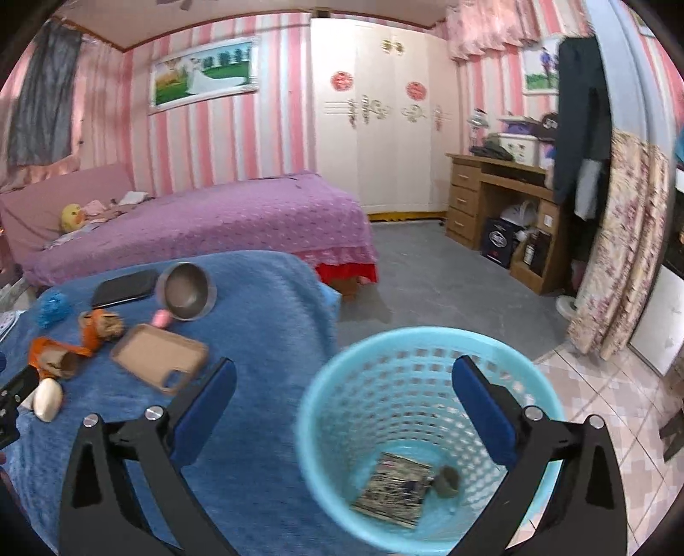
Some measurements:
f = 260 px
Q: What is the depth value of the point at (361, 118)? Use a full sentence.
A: The scene depth at the point at (361, 118) is 2.12m.
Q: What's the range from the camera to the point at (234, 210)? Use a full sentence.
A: The distance between the camera and the point at (234, 210) comes out to 1.02m.
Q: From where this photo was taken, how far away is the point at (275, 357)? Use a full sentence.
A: Along the camera's viewing axis, the point at (275, 357) is 0.27m out.
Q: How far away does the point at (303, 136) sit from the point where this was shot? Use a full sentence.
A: From where the picture was taken, the point at (303, 136) is about 2.61m away.
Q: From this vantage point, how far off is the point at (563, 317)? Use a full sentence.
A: Relative to the camera, the point at (563, 317) sits at a depth of 1.06m.
